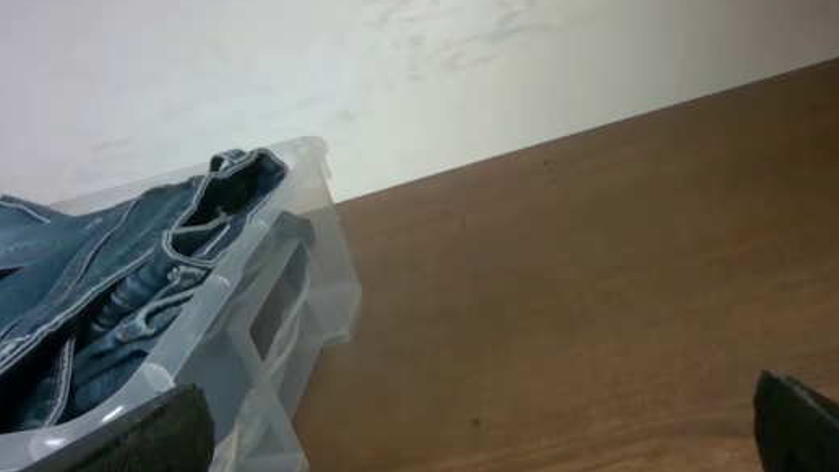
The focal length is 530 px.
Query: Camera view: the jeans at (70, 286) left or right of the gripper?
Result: The answer is left.
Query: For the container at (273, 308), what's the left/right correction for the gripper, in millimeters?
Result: Approximately 117 millimeters to the left.
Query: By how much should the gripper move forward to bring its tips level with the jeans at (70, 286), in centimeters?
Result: 19.6 centimeters or so.
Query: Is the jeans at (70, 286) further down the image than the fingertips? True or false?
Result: False.
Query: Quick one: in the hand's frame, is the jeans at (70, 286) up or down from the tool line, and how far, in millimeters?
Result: It's 97 millimeters down.
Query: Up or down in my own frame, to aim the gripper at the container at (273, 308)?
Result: Move down.
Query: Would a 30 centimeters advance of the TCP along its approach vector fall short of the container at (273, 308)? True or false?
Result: false
